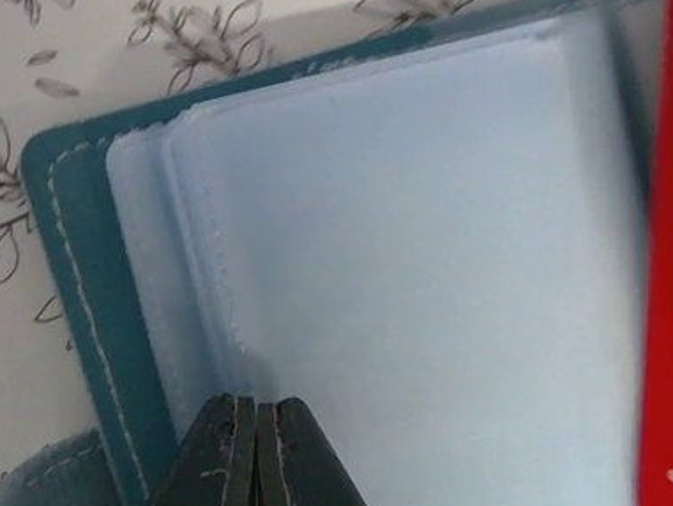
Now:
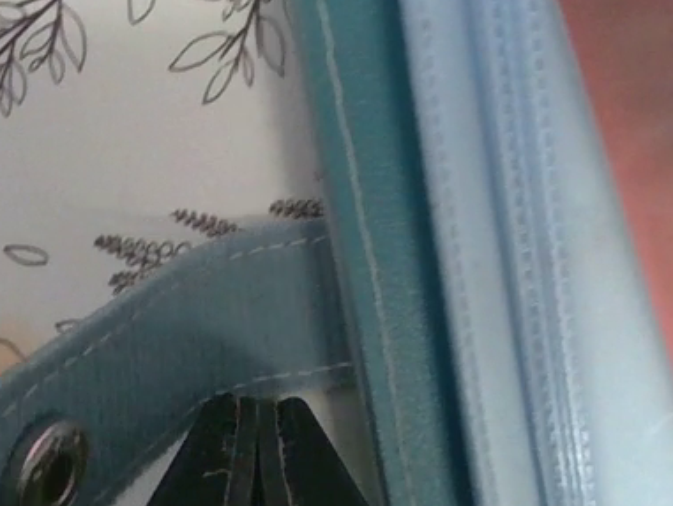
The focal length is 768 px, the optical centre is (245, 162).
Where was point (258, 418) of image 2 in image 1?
on the gripper
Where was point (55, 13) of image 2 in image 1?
out of view
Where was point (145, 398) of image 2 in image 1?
out of view
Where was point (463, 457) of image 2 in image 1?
out of view
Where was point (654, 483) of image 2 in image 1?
out of view
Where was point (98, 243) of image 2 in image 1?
out of view
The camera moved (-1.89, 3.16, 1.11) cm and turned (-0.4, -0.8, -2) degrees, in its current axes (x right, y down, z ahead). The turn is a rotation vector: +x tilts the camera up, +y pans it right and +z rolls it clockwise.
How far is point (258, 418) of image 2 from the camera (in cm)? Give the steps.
In image 1: it moves with the camera, so can't triangulate
Estimated depth ~ 8.6 cm
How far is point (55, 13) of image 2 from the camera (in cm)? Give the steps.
In image 1: out of view, so can't triangulate
Estimated depth ~ 9.3 cm
